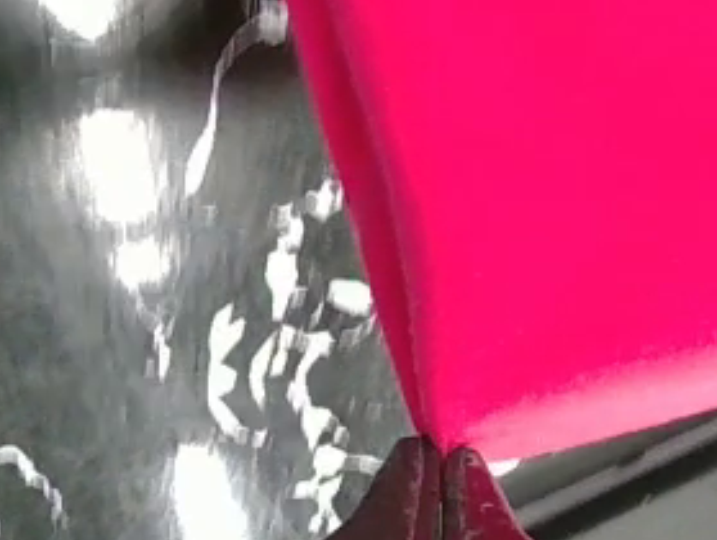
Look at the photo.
The distance between the lens and the spot at pixel <664, 474> is 13.7 in.
Along the camera's viewing axis, the spot at pixel <222, 317> is 9.3 in out.
Measured from the camera, the spot at pixel <497, 325> is 6.1 in away.
Measured from the camera, the farther of the spot at pixel <399, 515> and the spot at pixel <235, 132> is the spot at pixel <235, 132>.
